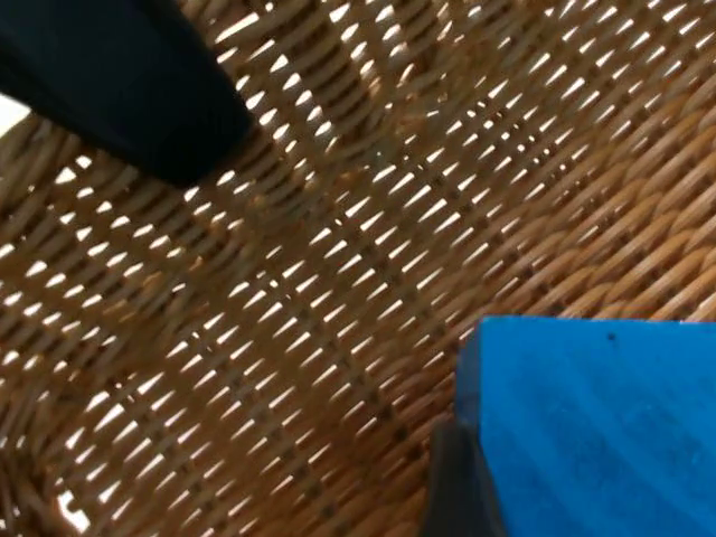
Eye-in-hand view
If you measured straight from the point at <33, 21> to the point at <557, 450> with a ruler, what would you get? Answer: Around 11.5 cm
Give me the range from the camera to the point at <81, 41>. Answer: Around 12.3 cm
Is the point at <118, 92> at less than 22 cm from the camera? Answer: Yes
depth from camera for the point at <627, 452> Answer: Around 11.4 cm
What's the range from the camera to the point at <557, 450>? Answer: Around 11.5 cm
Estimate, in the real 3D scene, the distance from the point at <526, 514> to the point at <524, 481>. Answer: Around 0.5 cm
